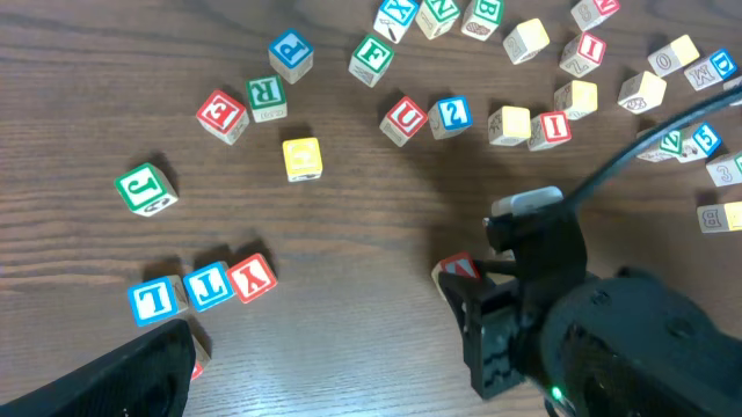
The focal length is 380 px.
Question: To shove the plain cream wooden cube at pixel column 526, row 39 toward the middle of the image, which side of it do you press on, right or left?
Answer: Right.

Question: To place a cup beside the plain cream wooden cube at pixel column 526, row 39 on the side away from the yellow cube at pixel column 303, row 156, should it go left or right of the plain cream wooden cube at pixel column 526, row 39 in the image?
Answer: Right.

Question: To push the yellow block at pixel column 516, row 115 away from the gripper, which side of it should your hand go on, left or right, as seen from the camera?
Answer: Left.

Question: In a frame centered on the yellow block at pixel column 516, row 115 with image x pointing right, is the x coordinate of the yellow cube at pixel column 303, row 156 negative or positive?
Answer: Negative.

